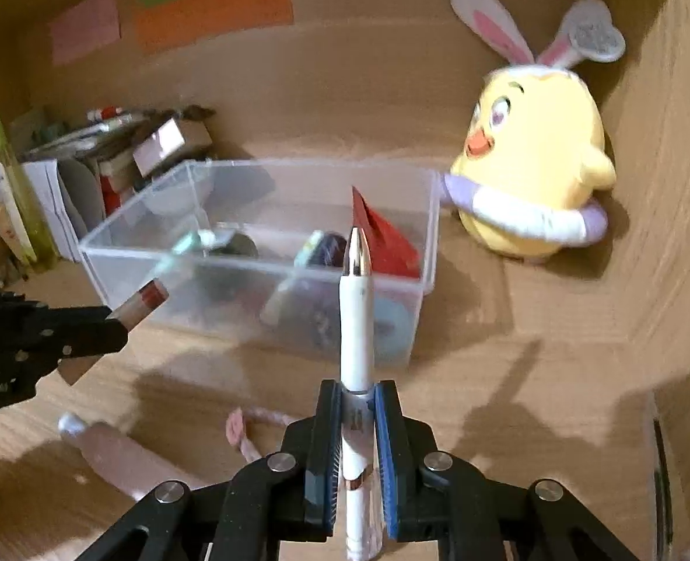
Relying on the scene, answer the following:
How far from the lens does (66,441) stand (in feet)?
0.573

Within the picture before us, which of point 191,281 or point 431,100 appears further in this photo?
point 431,100

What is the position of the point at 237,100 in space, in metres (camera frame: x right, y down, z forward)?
(-0.129, -0.218, 0.383)

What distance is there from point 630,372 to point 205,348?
1.043 feet

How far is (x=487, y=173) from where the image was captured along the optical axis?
0.859 ft

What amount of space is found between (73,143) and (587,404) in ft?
1.742

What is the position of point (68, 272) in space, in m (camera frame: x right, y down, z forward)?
(-0.331, -0.016, 0.339)

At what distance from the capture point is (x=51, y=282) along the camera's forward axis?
32.6 centimetres

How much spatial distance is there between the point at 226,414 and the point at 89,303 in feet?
0.694

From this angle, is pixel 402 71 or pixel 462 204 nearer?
pixel 462 204

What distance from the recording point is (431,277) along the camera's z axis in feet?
0.587

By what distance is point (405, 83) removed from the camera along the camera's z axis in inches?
13.78

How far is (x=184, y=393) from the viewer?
0.696ft

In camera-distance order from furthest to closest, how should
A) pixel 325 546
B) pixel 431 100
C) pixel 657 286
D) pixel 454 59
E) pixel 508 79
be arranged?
pixel 431 100
pixel 454 59
pixel 508 79
pixel 657 286
pixel 325 546

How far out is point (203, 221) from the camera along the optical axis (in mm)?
372

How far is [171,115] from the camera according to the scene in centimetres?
36.0

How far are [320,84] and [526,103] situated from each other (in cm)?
22.9

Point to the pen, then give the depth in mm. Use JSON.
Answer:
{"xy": [357, 319], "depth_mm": 106}
